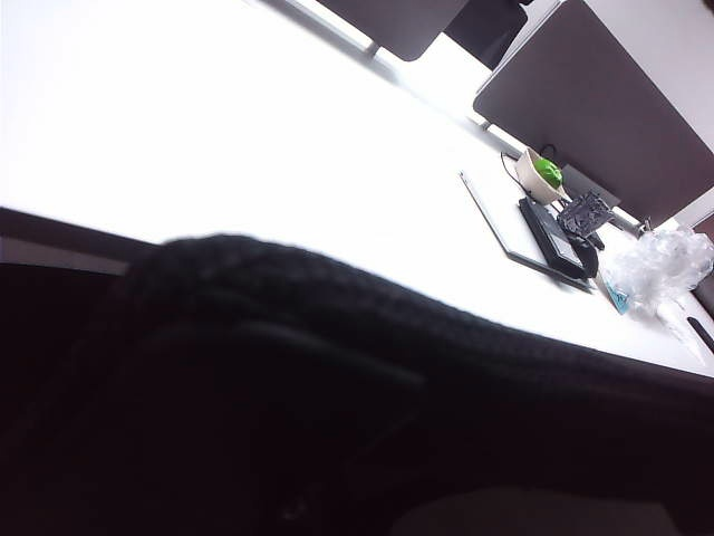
Guess how far the white table located at [222, 134] is from the lens. Give it in meters.
around 0.520 m

Can you see whether the surface at [445, 294] or the surface at [32, 30] is farther from the camera?
the surface at [445, 294]

Compare the depth of the surface at [648, 78] and the flat tablet located at [507, 229]; which is closer to the camera?
the flat tablet located at [507, 229]

